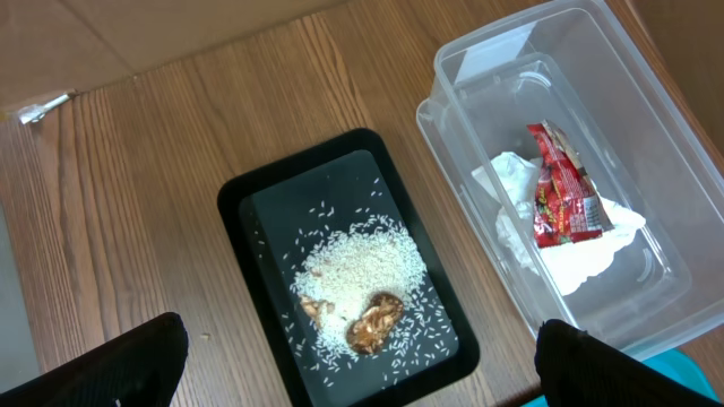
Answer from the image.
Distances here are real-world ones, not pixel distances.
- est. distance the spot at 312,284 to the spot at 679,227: 399 mm
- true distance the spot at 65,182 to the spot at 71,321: 157 mm
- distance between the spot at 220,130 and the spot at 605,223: 425 mm
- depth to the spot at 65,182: 418 mm
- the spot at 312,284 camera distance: 397 mm
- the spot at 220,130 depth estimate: 433 mm
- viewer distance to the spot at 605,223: 351 mm
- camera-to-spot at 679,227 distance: 390 mm
